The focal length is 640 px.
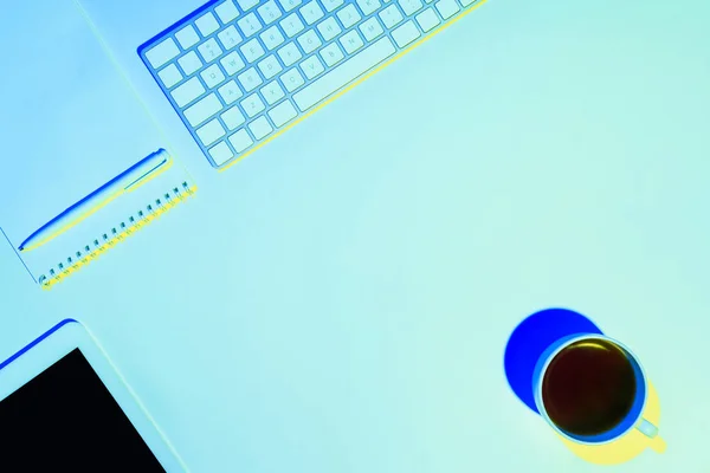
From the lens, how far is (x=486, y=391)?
77 centimetres

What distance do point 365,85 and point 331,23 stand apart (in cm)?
8

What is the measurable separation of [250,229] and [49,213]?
0.23m

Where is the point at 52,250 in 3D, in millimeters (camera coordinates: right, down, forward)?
(-345, 16, 729)

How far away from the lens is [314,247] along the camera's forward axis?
765 millimetres

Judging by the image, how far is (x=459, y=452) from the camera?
77cm

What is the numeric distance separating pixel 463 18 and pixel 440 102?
10 centimetres

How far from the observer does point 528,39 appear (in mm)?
776

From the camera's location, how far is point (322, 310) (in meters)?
0.77

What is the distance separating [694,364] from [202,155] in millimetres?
640

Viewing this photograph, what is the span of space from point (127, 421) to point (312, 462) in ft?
0.73

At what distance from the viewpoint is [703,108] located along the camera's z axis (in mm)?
785

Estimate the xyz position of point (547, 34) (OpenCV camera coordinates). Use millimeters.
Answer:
(234, -245, 777)

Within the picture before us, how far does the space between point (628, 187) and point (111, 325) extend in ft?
2.10

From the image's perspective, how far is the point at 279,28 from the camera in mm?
738

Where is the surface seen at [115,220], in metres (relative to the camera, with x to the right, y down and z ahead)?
(-0.28, -0.02, 0.74)

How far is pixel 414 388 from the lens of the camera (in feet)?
2.52

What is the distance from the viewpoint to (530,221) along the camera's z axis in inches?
30.4
